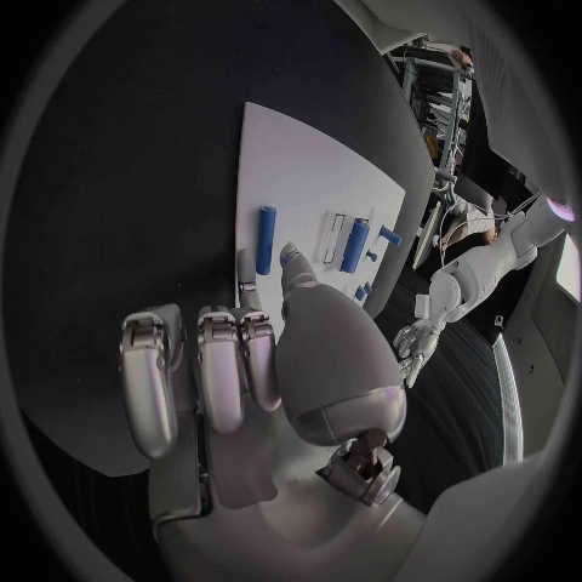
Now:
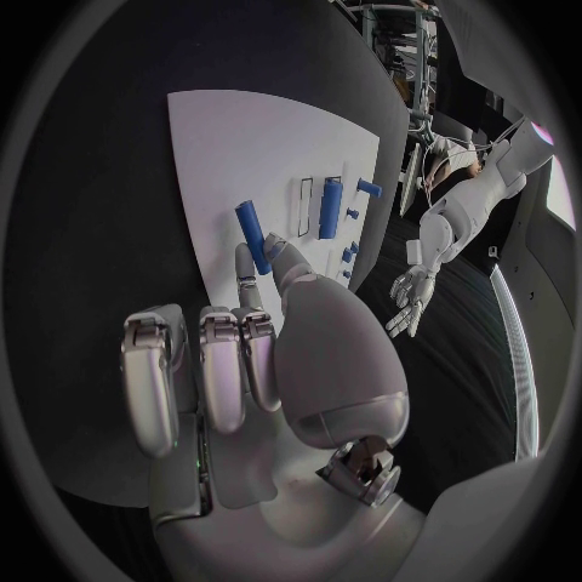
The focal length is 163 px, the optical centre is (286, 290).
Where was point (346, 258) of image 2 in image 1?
[358, 296]
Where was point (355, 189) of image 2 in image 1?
[378, 234]
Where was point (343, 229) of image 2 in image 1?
[361, 268]
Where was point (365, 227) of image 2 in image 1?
[380, 271]
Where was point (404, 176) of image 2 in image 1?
[422, 231]
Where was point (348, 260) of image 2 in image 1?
[360, 298]
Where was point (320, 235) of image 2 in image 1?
[342, 268]
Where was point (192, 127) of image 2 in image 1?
[259, 139]
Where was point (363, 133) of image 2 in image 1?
[391, 185]
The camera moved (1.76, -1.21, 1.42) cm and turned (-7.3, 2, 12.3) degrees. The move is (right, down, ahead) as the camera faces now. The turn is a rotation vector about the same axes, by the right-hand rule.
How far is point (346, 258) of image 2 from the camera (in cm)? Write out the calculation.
In image 1: (358, 296)
Lens distortion: small
With the camera's turn undone = (358, 296) rotated by (7.3, -2, -12.3) degrees = (349, 261)
Shift in x = 349 - 346 = 3 px, too small to triangulate
Depth ≈ 33.2 cm
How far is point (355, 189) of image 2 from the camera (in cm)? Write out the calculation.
In image 1: (378, 234)
Lens distortion: too large to triangulate
Depth ≈ 26.4 cm
